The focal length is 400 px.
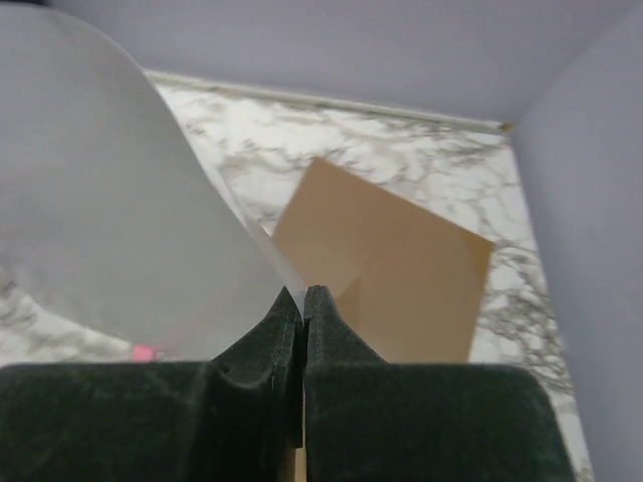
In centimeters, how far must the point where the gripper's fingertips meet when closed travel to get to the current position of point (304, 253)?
37.6

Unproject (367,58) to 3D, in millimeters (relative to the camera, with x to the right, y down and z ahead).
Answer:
(64, -273, 581)

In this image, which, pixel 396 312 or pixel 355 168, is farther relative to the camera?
pixel 355 168

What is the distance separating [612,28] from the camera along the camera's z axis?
543 millimetres

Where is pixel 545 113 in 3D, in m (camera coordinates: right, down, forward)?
(0.371, -0.217, 0.656)

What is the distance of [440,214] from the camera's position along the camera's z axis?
60.4 centimetres

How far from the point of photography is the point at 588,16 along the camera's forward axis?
1.733ft

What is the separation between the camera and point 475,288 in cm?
56.5

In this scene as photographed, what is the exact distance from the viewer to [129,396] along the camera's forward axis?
32mm

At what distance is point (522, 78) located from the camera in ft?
2.064

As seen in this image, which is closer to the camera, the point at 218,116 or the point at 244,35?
the point at 244,35

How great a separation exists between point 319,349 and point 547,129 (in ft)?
2.323

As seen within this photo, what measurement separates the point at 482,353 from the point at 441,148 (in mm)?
336

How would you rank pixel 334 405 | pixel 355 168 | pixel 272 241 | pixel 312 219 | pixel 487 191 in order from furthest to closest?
pixel 487 191, pixel 355 168, pixel 312 219, pixel 272 241, pixel 334 405

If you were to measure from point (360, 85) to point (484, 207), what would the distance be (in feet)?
0.916

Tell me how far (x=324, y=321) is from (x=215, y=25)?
54.1 centimetres

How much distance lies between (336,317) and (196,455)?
0.246ft

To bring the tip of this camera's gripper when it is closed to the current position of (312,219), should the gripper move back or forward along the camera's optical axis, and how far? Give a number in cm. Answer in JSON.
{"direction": "forward", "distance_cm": 39.8}

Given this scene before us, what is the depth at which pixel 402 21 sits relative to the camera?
52.6 cm

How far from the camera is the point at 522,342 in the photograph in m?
0.551

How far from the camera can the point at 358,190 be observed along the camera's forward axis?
584 mm

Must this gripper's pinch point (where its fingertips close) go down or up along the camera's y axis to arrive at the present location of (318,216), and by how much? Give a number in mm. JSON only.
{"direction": "up", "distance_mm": 57}

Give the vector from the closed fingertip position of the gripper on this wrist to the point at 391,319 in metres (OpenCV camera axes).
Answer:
(0.094, 0.080, 0.366)

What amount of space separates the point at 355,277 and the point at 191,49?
1.296ft

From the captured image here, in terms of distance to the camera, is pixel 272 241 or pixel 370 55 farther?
pixel 370 55

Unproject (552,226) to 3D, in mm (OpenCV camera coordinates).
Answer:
(363, -27, 624)

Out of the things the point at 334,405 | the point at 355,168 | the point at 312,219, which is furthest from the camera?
the point at 355,168
